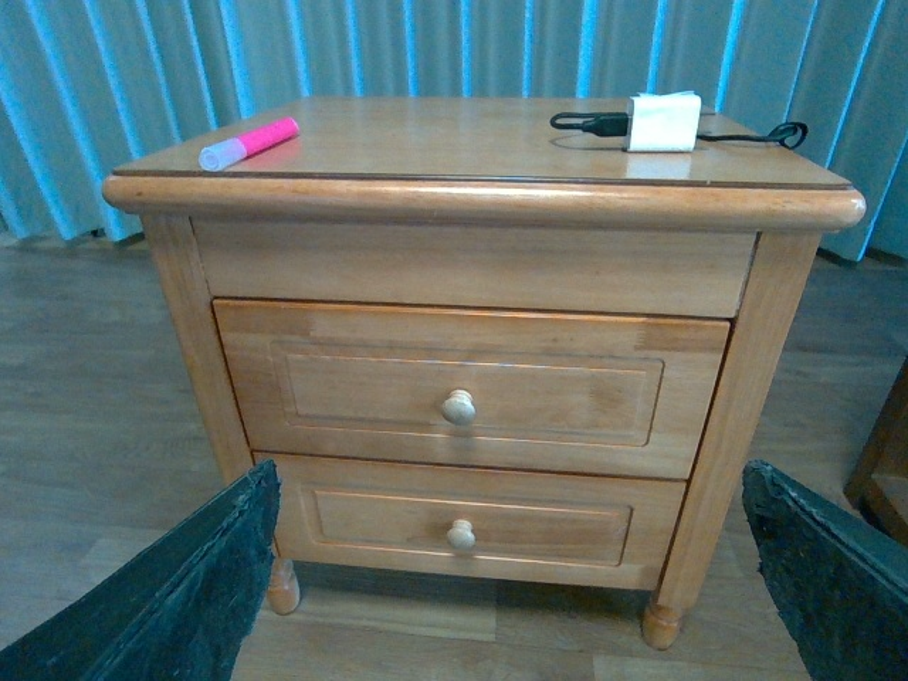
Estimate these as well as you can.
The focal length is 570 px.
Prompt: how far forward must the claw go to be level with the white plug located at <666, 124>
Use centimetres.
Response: The white plug located at <666, 124> is 34.0 centimetres ahead.

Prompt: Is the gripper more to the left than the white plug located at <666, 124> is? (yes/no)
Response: Yes.

